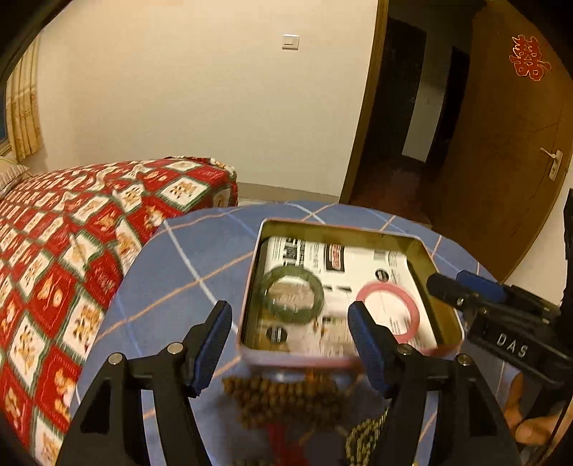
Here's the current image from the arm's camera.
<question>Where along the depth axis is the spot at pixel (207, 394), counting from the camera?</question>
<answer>13.6 cm</answer>
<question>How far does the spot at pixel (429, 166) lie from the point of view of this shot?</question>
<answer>254.9 cm</answer>
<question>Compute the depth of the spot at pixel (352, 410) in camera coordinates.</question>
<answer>13.7 cm</answer>
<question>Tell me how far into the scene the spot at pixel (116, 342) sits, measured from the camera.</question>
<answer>14.2 cm</answer>
